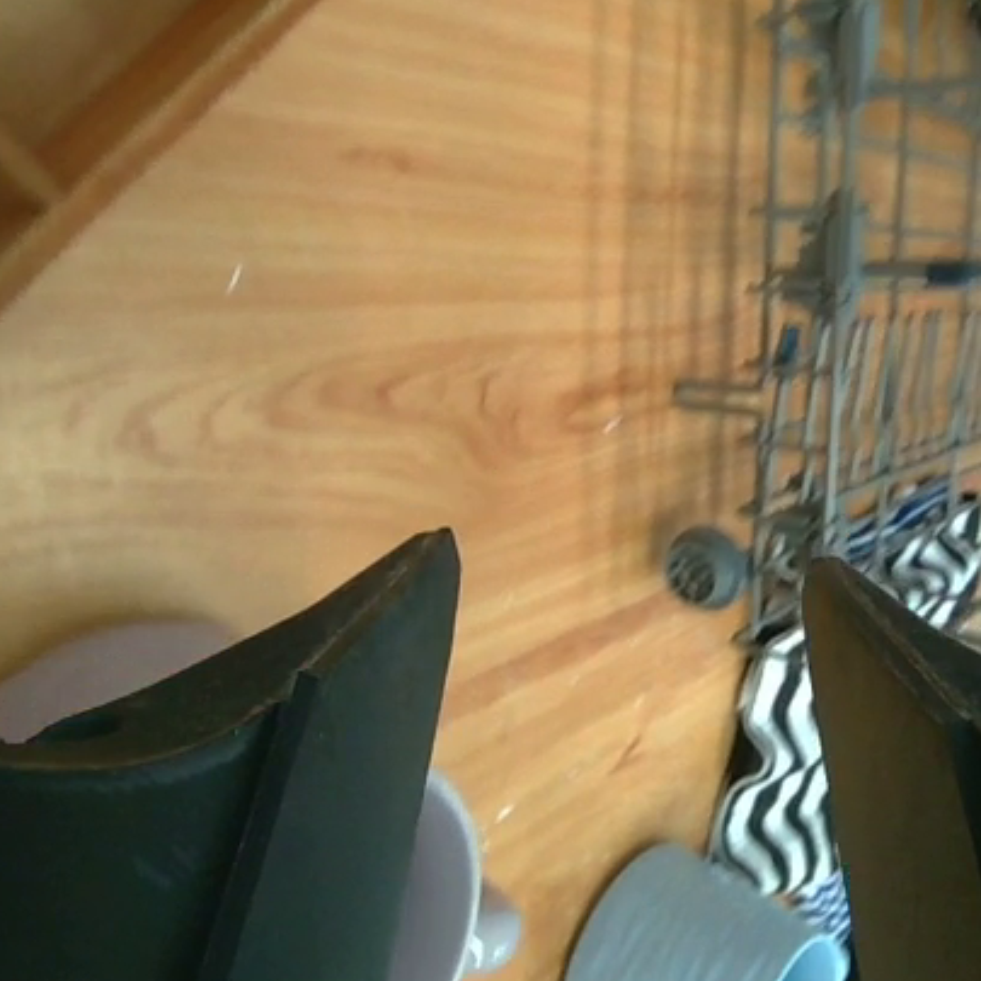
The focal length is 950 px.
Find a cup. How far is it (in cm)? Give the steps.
Location: (679, 943)
Edge pixels: (582, 931), (815, 931)
Span in the image = 815 - 582 = 233 px
True span ≈ 9.7 cm
Distance from the camera = focal length * true span / span in the image = 950 * 9.7 / 233 = 39.5 cm
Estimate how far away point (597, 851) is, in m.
0.41
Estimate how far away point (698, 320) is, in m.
0.41
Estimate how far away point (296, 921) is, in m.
0.08
